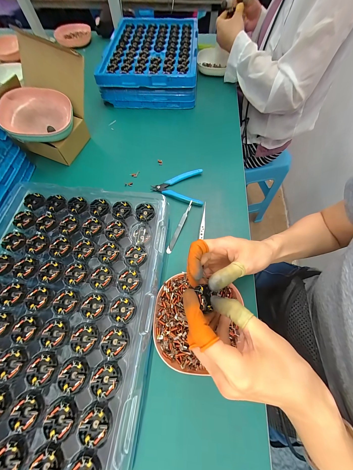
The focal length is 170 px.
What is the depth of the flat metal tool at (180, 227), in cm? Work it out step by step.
Edges: (192, 201), (167, 253)
True span across the view: about 11.6 cm
Span in pixels = sqrt((192 - 167)^2 + (253 - 201)^2) = 58 px
Depth = focal length * true span / span in pixels = 170 * 11.6 / 58 = 34.0 cm
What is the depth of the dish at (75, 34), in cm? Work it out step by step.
Edges: (54, 35), (91, 35)
True span across the view: about 15.7 cm
Span in pixels = 91 - 54 = 37 px
Depth = focal length * true span / span in pixels = 170 * 15.7 / 37 = 72.1 cm
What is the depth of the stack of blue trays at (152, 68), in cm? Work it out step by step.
Edges: (94, 73), (197, 73)
True span across the view: about 33.1 cm
Span in pixels = 197 - 94 = 103 px
Depth = focal length * true span / span in pixels = 170 * 33.1 / 103 = 54.6 cm
